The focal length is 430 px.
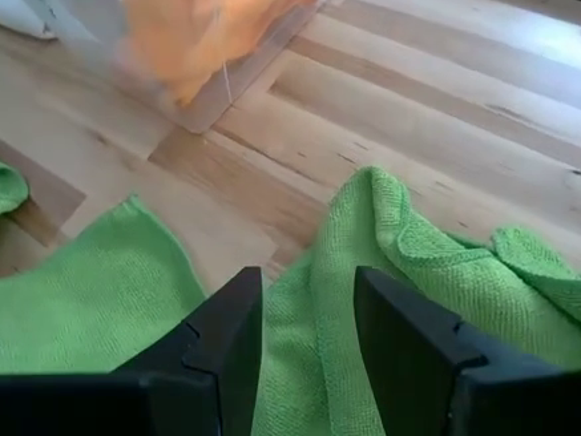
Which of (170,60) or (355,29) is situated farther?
(355,29)

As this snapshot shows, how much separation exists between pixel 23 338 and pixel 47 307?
25 mm

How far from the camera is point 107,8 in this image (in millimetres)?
199

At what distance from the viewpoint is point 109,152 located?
312 millimetres

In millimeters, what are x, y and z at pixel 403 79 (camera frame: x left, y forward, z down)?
(-82, 316, -101)

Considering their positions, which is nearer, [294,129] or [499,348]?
[499,348]

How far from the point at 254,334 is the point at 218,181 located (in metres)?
0.220

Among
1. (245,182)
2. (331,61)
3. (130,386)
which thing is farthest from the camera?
(331,61)

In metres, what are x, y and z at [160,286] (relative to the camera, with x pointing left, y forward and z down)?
(0.080, 0.263, 0.042)

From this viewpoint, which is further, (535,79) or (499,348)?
(535,79)

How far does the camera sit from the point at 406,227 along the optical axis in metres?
0.220

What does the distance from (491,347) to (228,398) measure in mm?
41

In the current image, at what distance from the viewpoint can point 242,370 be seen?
0.244 ft

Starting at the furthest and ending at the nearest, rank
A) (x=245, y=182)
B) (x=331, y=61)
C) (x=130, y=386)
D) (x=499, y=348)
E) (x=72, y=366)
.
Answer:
(x=331, y=61), (x=245, y=182), (x=72, y=366), (x=499, y=348), (x=130, y=386)

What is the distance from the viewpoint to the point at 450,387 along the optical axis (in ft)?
0.205

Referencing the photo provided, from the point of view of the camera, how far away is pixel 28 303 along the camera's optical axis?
250 mm

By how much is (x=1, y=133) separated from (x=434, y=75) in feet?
1.095

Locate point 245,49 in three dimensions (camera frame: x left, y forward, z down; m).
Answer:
(0.033, 0.304, -0.120)

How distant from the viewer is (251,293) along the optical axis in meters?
0.088

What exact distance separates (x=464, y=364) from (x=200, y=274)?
22.3 cm

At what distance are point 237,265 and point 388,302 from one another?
0.193 meters

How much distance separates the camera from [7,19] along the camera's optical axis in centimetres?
35.5

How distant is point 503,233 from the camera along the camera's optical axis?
228 mm
